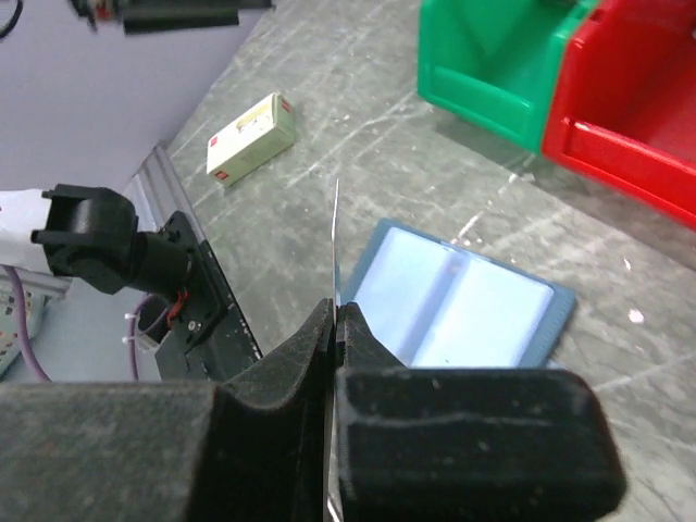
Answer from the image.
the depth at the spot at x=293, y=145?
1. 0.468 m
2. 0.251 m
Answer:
1
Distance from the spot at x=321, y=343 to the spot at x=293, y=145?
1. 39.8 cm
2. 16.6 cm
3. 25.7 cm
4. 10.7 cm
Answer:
1
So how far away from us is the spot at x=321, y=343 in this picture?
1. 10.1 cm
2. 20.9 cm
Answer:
1
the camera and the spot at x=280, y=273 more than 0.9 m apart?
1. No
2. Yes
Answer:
1
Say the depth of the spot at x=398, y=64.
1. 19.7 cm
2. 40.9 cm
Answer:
2
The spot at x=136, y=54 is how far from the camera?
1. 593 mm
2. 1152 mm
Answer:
1
